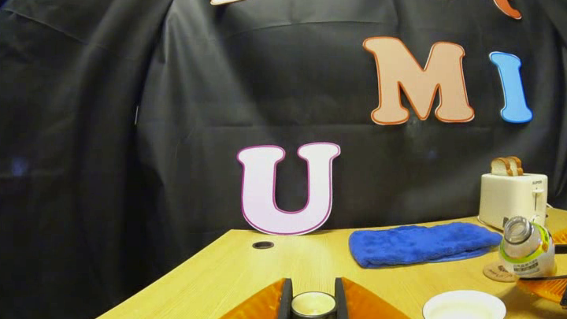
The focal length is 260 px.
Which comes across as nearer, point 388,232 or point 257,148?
point 388,232

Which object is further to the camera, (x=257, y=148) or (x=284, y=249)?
(x=257, y=148)

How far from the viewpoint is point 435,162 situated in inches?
25.50

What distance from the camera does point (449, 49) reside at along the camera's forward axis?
0.636 meters

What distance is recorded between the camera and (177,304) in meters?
0.266

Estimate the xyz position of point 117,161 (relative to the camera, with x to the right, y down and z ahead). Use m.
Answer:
(-0.420, 0.002, 0.537)

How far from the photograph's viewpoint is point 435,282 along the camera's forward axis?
0.947 ft

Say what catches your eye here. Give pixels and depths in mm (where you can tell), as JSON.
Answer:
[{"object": "teacup lid", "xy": [313, 307]}, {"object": "coaster", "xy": [495, 271], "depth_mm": 255}]

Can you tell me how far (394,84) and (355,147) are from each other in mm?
250

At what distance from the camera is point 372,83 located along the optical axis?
68.7 cm

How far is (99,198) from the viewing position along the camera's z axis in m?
0.482

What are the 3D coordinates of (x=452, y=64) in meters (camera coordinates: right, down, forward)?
(0.537, -0.362, 0.633)

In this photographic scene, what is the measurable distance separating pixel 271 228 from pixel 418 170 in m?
0.465

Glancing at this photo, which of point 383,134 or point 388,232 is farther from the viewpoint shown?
point 383,134

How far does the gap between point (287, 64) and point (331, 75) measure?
13.8 cm

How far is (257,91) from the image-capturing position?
731 mm

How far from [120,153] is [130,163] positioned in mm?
45

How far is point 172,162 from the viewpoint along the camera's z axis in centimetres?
65.5
